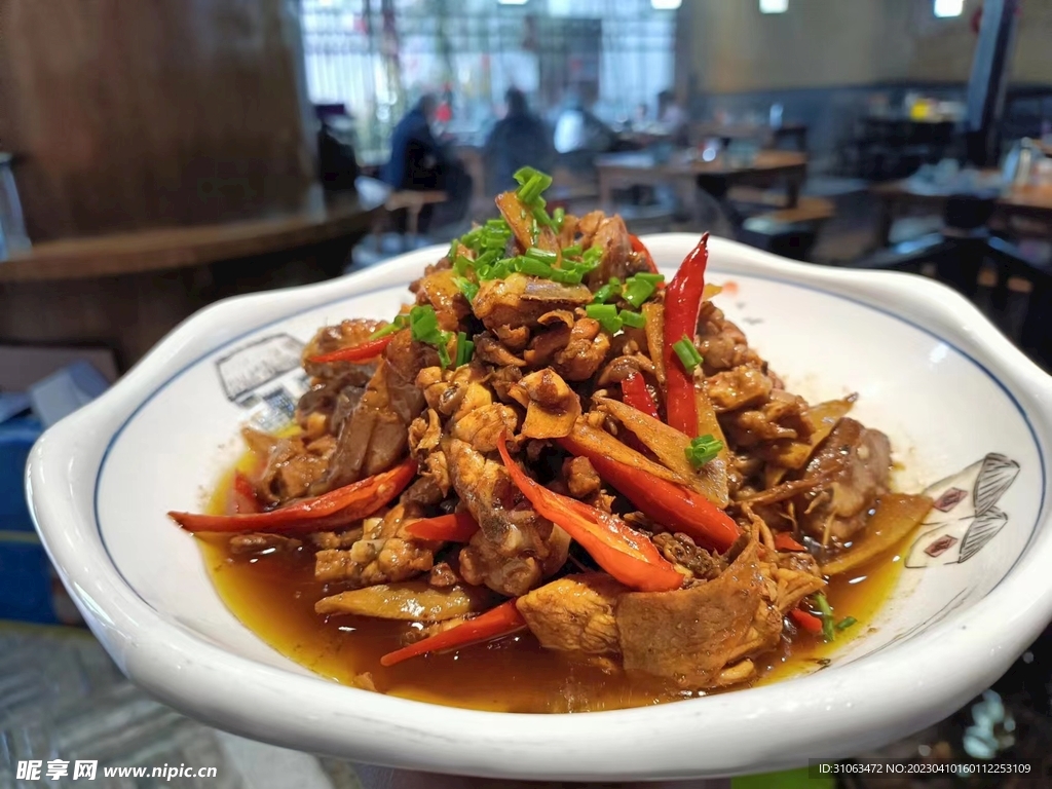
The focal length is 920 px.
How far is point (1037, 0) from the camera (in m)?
0.399
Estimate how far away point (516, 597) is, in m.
0.250
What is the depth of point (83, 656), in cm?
41.2
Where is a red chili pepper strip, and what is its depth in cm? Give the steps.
Location: (311, 509)
Endpoints: (183, 527), (414, 475)
Apparent size = √((414 - 183)² + (527 - 475)²) = 237 px
Real size ≈ 7.5 cm
Distance = focal length · real size / apparent size = 920 · 7.5 / 237 = 29.1 cm
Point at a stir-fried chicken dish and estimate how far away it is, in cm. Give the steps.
Location: (566, 463)
Endpoints: (246, 431), (924, 511)
Apparent size = √((924 - 246)² + (511 - 431)²) = 683 px
Real size ≈ 19.7 cm
Distance = focal length · real size / apparent size = 920 · 19.7 / 683 = 26.5 cm
